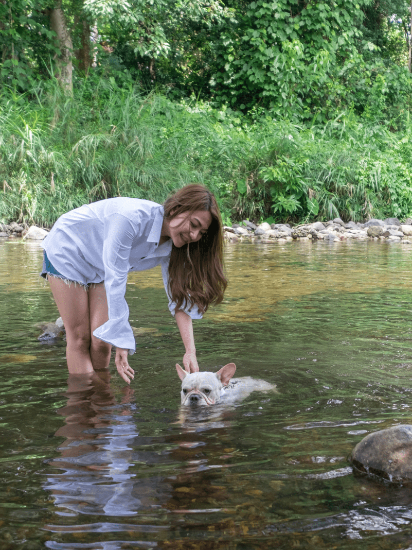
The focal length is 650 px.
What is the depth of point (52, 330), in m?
5.594
